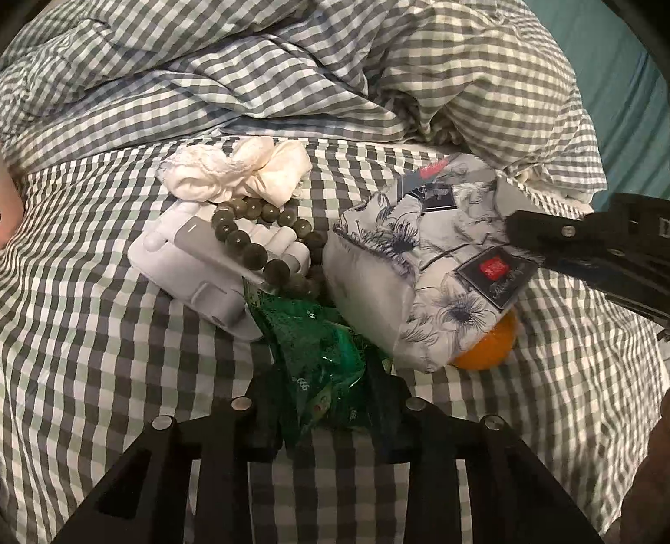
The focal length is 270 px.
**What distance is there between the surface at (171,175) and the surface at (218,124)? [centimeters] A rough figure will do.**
Roughly 14 centimeters.

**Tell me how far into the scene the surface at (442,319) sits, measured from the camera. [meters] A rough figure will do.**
Around 0.08 meters.

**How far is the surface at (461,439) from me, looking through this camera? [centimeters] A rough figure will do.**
It's 6 centimeters away.

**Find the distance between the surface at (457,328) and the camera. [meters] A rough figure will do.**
Roughly 0.08 meters from the viewpoint.

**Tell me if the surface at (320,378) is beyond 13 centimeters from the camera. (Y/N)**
N.

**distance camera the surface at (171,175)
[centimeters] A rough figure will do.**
Its depth is about 12 centimeters.

